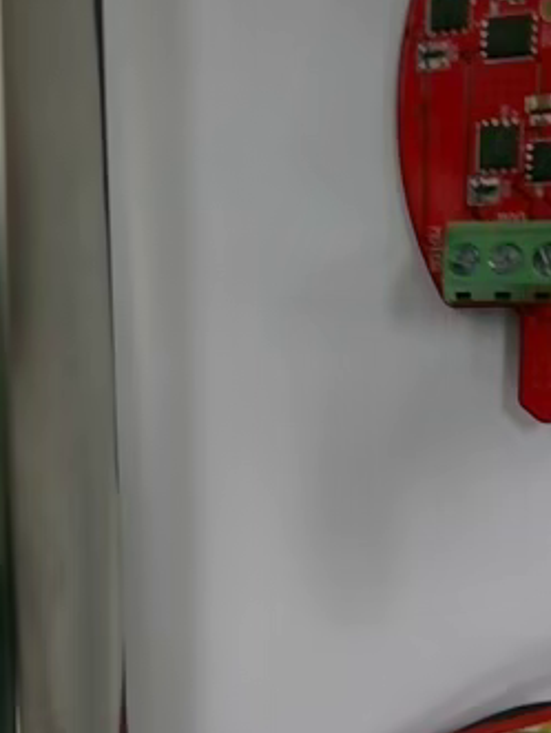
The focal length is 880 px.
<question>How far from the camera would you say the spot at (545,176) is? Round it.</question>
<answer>It's about 5 in away.</answer>
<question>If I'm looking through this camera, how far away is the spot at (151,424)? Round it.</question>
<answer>The camera is 5 in from the spot at (151,424).</answer>
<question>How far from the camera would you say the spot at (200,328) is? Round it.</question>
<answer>It's roughly 5 in from the lens.</answer>
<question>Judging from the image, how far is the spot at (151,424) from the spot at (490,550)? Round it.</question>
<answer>Around 2 in, point to point.</answer>
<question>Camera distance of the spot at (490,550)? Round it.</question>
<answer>Approximately 5 in.</answer>
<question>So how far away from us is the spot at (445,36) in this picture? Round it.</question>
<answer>The depth is 5 in.</answer>
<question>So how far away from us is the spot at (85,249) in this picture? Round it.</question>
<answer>It's roughly 5 in from the lens.</answer>
